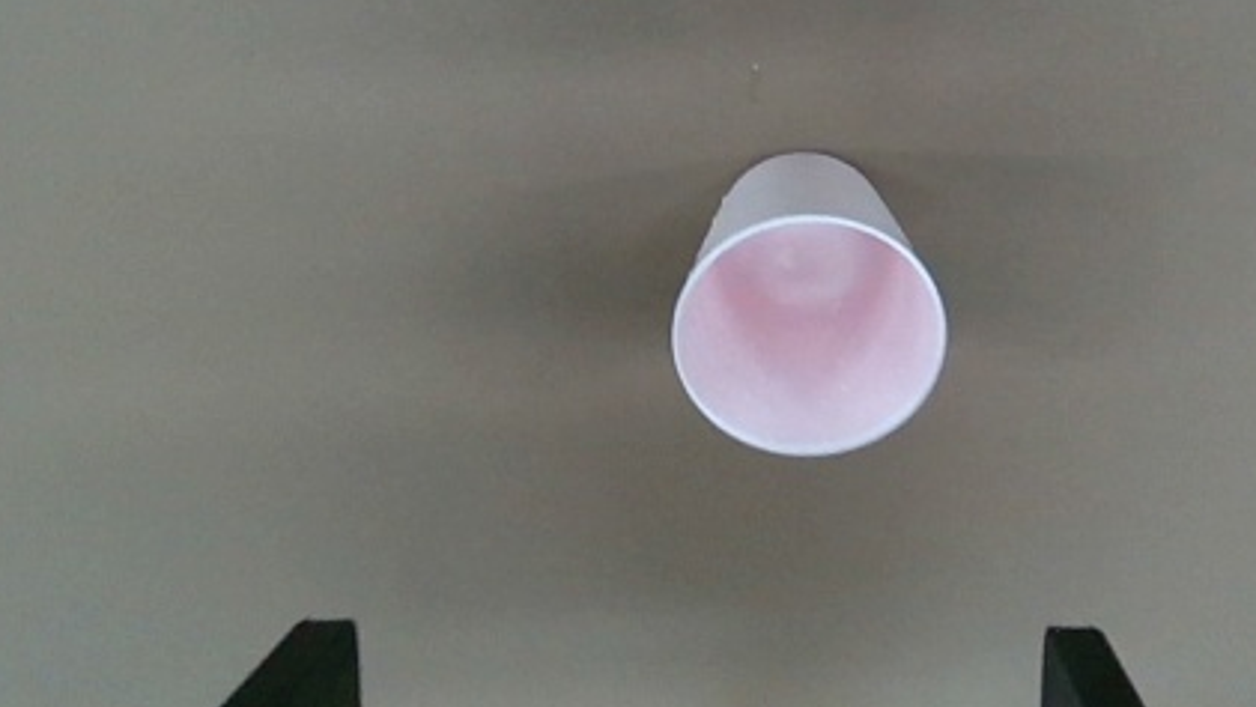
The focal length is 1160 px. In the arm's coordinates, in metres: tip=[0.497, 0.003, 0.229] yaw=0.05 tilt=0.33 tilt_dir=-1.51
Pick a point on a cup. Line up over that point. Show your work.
Cup: pixel (833, 290)
Going straight down, the gripper lands at: (742, 111)
Error right in the picture ≈ 0.030 m
Error up in the picture ≈ -0.062 m
Picture right, in the arm's axes = (cos(yaw), sin(yaw)) = (cos(0.05), sin(0.05)) = (0.999, 0.050)
Picture up, in the arm's axes = (-sin(yaw), cos(yaw)) = (-0.050, 0.999)
Move = error right * picture right + error up * picture up = 0.030 * (0.999, 0.050) + (-0.062) * (-0.050, 0.999) = (0.033, -0.060) m
Goal = tip + move = (0.497, 0.003) + (0.033, -0.060) = (0.530, -0.057) m
Distance to move = sqrt(0.033^2 + (-0.060)^2) = 0.068 m
Lined up before the move (within 0.02 m)? 0.068 >= 0.02, so no
